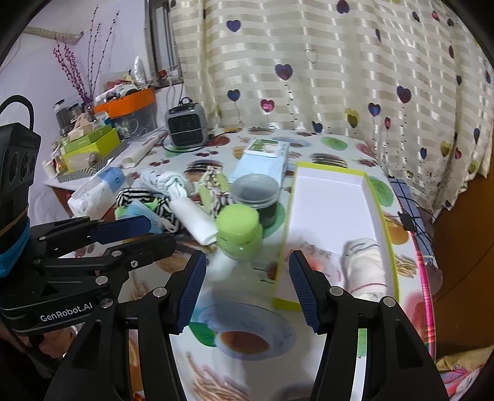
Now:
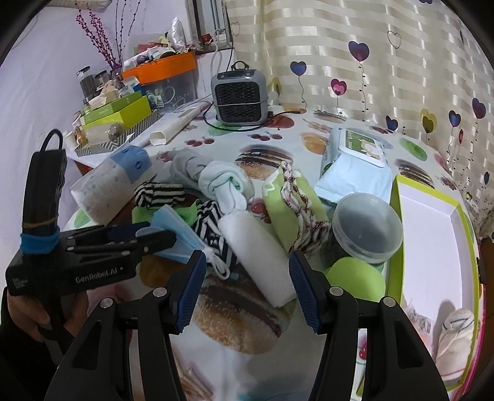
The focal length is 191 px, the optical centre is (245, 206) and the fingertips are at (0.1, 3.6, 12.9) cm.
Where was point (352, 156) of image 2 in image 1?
[251, 154]
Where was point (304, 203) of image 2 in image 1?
[215, 183]
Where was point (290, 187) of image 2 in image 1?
[209, 178]
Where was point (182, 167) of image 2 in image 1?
[147, 178]
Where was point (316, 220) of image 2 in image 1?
[220, 191]
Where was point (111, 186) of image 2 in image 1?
[99, 195]
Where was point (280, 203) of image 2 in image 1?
[205, 189]
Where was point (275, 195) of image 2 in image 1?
[203, 186]
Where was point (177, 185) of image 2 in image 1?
[144, 189]
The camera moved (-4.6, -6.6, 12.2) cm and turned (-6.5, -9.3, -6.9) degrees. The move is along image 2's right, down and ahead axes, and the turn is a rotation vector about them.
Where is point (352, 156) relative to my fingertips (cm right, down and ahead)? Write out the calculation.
Match in image 1: (251, 154)
Lens distortion: too large to triangulate
Depth by eye ≈ 18.6 cm
Right of the camera ≈ 12.1 cm
Down from the camera ≈ -5.7 cm
From the fingertips = (right, down, depth) − fingertips = (12.1, -5.7, 18.6) − (0.1, 3.6, 12.9) = (12.0, -9.3, 5.7) cm
Is that point where the fingertips would close? no
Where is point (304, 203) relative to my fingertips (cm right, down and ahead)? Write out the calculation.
Match in image 1: (215, 183)
Lens distortion: small
Corrected for the turn = (215, 183) rotated by (6.5, 9.3, 6.9) degrees = (250, 159)
Parallax in x = 250 − 304 = -54 px
Pixels from centre = 250 − 245 = 5 px
Depth = (focal length × move right − pixels from centre × move ahead) / parallax = (191 × (-4.6) − 5 × 12.2) / (-54) = (-878.6 − 61) / (-54) = -939.6 / (-54) = 17.4 cm
Right of the camera ≈ 5.6 cm
Down from the camera ≈ -0.4 cm
From the fingertips = (right, down, depth) − fingertips = (5.6, -0.4, 17.4) − (0.1, 3.6, 12.9) = (5.5, -4.0, 4.5) cm
Is that point where the fingertips would close? no
